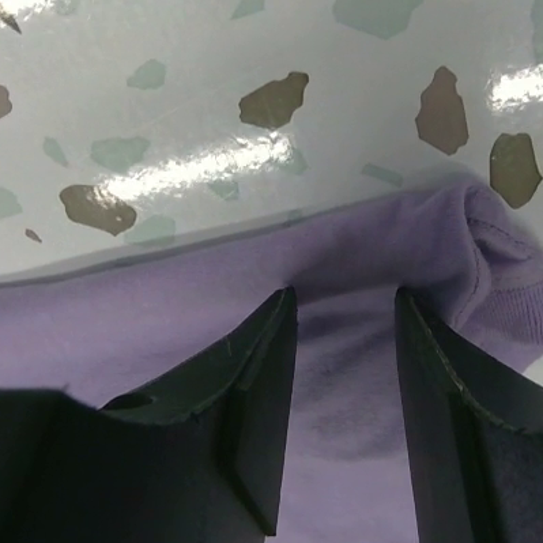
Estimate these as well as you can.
Query: need to line the fingers up with the ribbed collar seen at (511, 289), which way, left or right?
Result: right
